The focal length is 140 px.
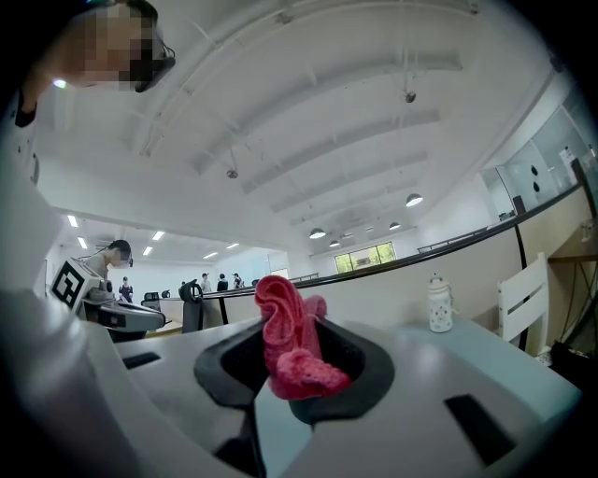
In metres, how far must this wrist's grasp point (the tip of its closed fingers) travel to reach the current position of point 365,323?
0.581

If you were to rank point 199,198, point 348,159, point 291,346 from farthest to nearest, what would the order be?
point 348,159 → point 199,198 → point 291,346

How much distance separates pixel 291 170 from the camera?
3.281 meters

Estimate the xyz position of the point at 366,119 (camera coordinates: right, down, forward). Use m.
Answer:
(1.468, -2.664, 2.288)

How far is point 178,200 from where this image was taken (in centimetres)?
226.5

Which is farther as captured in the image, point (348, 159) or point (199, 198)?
point (348, 159)

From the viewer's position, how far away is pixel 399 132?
2438mm

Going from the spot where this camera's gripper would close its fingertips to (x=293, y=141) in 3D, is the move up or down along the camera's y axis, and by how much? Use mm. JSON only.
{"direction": "up", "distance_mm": 2246}

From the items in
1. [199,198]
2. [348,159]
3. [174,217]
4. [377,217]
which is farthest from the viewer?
[377,217]

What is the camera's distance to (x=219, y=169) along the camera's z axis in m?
2.685

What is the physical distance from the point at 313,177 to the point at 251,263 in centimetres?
428.7

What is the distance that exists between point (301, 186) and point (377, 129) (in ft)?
8.258

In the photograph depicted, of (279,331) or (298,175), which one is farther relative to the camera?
(298,175)

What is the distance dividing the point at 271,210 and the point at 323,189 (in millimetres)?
1968

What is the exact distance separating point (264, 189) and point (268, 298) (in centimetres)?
420.0

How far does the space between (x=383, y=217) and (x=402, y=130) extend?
369.5 cm

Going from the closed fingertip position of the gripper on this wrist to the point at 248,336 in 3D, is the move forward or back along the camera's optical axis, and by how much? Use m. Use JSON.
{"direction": "back", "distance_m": 0.038}

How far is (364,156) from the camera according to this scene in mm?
3224

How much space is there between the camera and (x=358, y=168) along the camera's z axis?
143.10 inches

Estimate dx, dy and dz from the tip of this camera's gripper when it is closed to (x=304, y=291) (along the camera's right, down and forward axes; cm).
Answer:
(3.3, 18.1, 55.1)

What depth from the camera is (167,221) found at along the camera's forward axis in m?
2.064

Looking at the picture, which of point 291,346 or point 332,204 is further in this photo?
point 332,204

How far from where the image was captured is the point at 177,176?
219.7 cm

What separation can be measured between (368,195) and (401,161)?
5.365ft

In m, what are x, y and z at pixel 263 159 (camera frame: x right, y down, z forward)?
(-0.794, -1.928, 2.901)

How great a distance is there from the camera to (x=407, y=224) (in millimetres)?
5017

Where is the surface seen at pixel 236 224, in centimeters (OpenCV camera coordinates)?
(-169.4, -51.2, 366.3)
